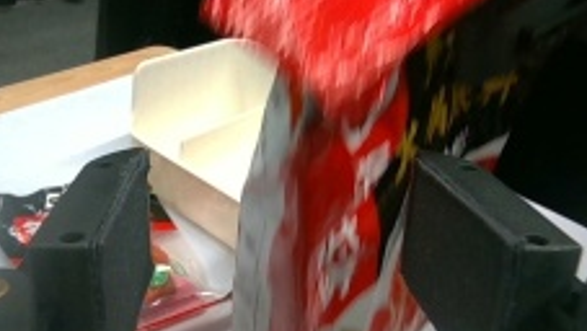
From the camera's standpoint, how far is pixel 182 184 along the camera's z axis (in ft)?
1.282

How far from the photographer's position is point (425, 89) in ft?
0.563

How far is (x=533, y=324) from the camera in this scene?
0.079m

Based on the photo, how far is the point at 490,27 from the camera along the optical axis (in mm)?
176

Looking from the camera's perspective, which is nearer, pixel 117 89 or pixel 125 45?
pixel 117 89

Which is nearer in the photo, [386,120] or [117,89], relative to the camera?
[386,120]

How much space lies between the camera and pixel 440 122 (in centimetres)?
18.8

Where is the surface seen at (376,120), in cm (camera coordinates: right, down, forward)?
(2.2, -1.2, 15.7)

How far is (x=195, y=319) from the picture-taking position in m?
0.336

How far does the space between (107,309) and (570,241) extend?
0.065 m

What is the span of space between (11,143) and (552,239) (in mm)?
455

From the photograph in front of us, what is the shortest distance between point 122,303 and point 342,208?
0.086 m

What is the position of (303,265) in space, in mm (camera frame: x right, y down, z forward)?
(3, 28, 159)

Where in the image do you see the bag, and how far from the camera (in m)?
(332, 226), 0.159 m

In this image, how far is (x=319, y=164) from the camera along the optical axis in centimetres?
14.6

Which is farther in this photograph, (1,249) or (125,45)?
(125,45)

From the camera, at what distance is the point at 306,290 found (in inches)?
6.44

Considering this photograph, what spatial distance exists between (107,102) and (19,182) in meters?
0.156
